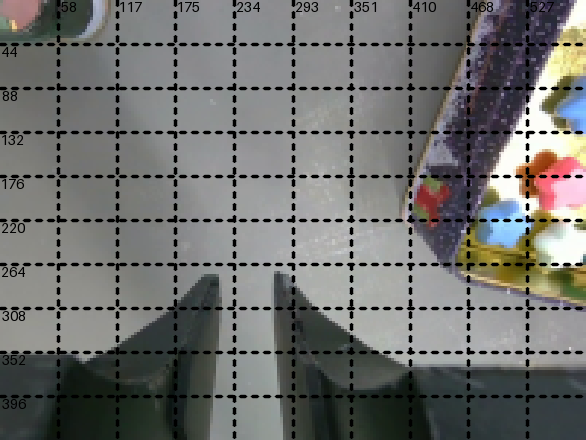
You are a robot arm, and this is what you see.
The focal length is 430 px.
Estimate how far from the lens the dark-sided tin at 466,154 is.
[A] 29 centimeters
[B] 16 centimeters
B
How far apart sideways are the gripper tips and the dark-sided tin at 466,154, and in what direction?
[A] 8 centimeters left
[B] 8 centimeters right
B
